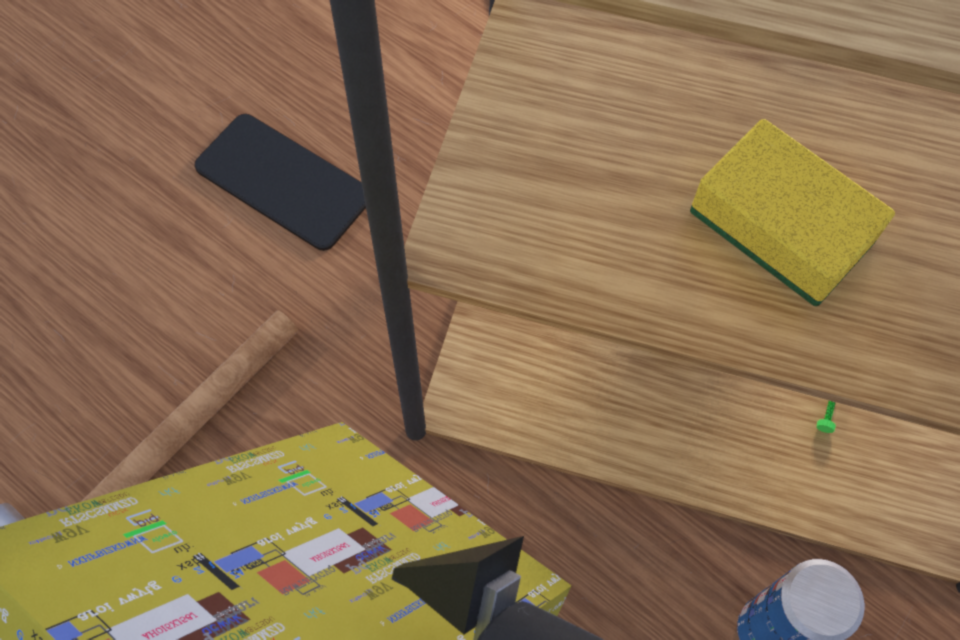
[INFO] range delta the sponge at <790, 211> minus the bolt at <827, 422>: -25cm
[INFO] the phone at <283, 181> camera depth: 95cm
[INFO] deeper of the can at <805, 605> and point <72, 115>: Point <72, 115>
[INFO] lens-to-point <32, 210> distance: 95cm
